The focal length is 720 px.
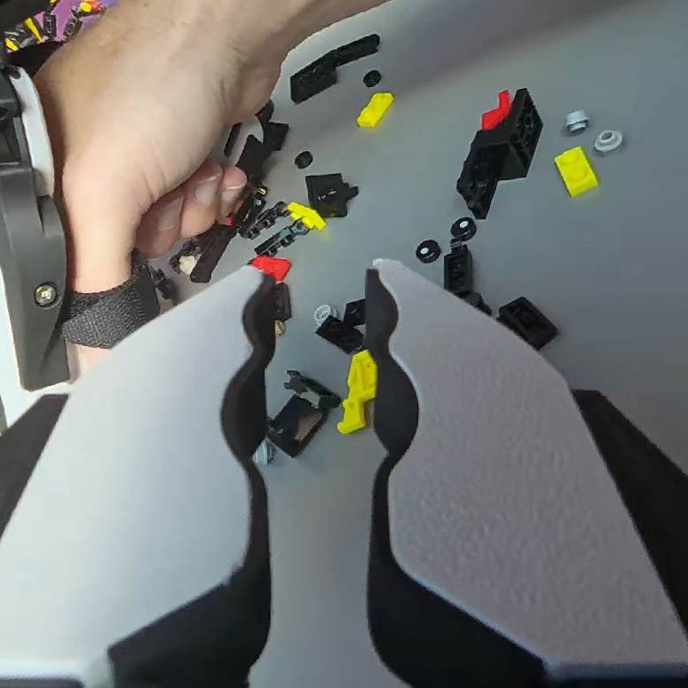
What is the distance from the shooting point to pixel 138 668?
6.5 centimetres

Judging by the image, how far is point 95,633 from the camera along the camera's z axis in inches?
2.57

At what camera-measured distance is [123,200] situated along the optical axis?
205 mm

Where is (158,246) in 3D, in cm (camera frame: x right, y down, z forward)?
(-6.5, -3.5, 24.8)

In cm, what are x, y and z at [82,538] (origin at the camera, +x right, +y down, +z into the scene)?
(-2.7, 2.0, 7.4)

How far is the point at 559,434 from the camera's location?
0.290ft

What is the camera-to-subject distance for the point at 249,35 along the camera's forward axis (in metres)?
0.20

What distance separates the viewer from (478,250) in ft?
0.73

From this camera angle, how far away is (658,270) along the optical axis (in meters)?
0.18

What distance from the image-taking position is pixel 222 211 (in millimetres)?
288

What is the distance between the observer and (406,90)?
29.3cm
